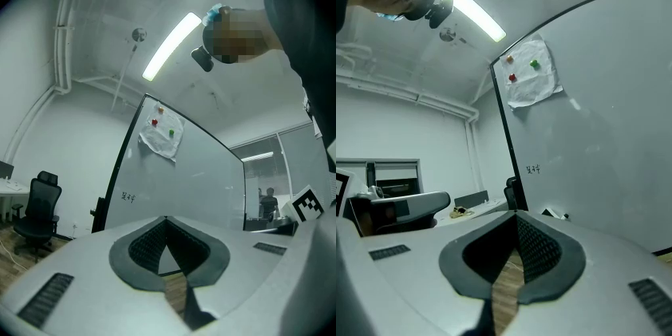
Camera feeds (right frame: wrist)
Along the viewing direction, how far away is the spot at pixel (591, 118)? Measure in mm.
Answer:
Approximately 250 millimeters.
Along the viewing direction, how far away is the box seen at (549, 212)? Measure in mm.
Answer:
Approximately 352 millimeters.
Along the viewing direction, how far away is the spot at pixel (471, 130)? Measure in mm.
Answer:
Approximately 2856 millimeters.
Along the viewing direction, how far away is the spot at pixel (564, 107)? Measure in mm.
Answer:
Approximately 295 millimeters.
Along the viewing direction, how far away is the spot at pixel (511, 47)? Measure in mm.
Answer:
Approximately 385 millimeters.
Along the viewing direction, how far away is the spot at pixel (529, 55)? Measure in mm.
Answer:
Approximately 335 millimeters.
